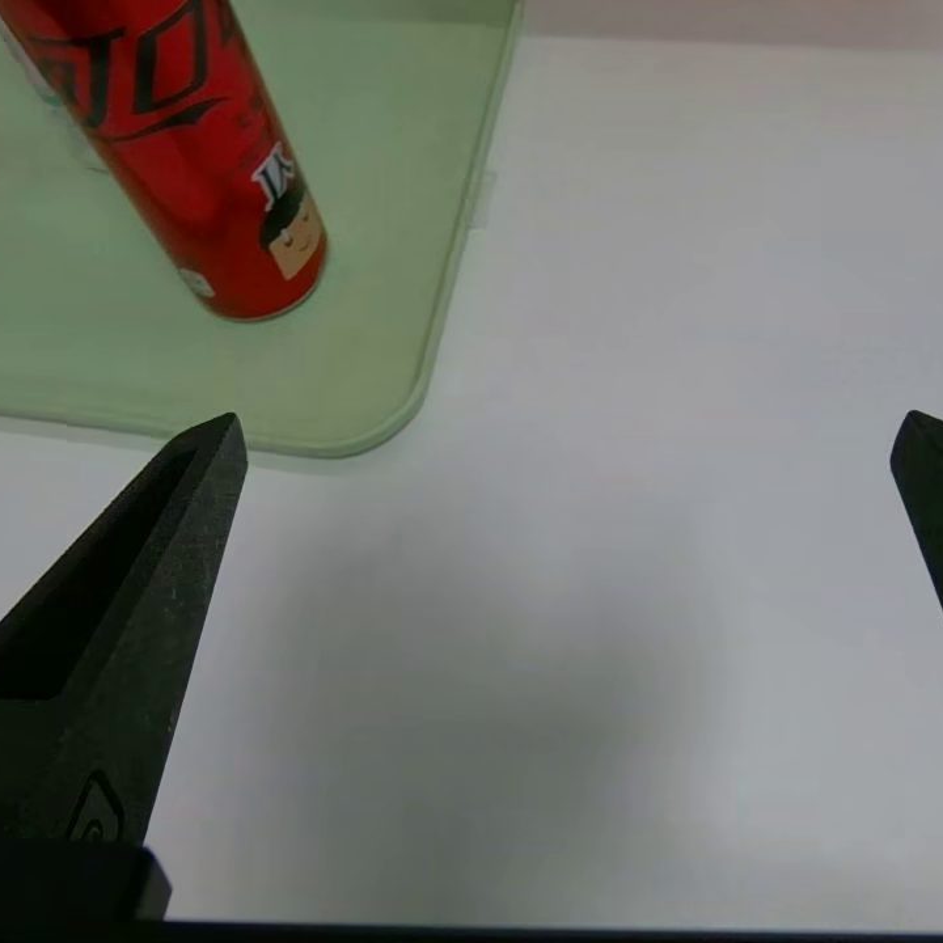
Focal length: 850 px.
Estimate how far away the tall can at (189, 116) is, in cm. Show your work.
Actual size ≈ 5.3 cm
Opposite edges: (112, 174), (256, 67)
Size in the image = sqrt((256 - 112)^2 + (174 - 67)^2) = 179 px
Depth = focal length * actual size / size in the image = 850 * 5.3 / 179 = 25.2 cm
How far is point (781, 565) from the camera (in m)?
0.265
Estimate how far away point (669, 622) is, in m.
0.260
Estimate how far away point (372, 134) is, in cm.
35.6
